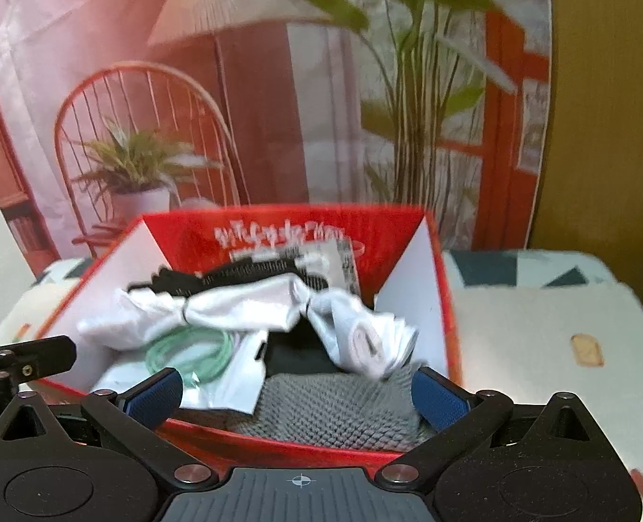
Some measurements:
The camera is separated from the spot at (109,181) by 60.1 centimeters.
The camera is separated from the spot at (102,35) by 42.2 centimeters.
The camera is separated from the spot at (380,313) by 33.5 centimeters.
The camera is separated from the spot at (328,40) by 43.2 centimeters.
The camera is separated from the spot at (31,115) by 50.6 centimeters.
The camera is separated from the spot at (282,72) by 46.7 centimeters.
